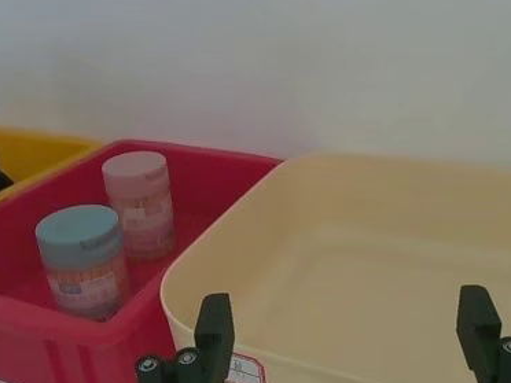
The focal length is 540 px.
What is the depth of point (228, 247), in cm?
36.6
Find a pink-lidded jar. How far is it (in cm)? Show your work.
Position in the image: (136, 176)
Endpoints: (132, 153), (149, 259)
Apparent size = sqrt((149 - 132)^2 + (259 - 153)^2) = 107 px
Real size ≈ 8.7 cm
Depth = focal length * real size / apparent size = 540 * 8.7 / 107 = 43.9 cm
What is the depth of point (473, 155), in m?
0.44
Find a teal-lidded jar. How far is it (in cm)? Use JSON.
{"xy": [78, 238], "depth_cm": 32.5}
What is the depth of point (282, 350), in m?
0.36
